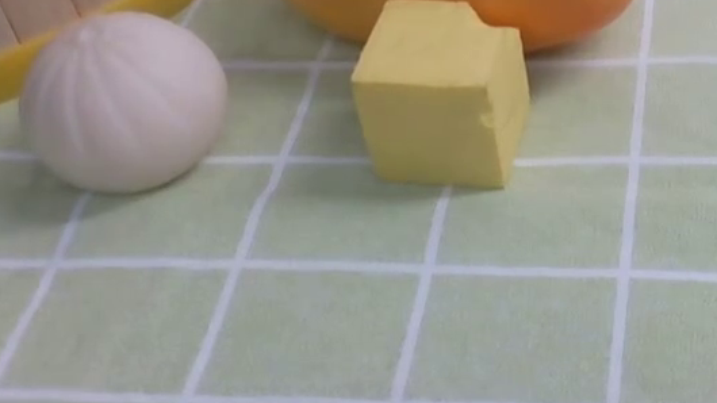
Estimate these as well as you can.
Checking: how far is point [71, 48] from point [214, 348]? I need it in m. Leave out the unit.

0.09

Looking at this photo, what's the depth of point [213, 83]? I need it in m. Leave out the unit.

0.34

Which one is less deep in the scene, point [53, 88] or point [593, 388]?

point [593, 388]

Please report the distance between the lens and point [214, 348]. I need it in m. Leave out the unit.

0.30

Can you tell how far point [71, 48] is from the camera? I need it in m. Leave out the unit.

0.33

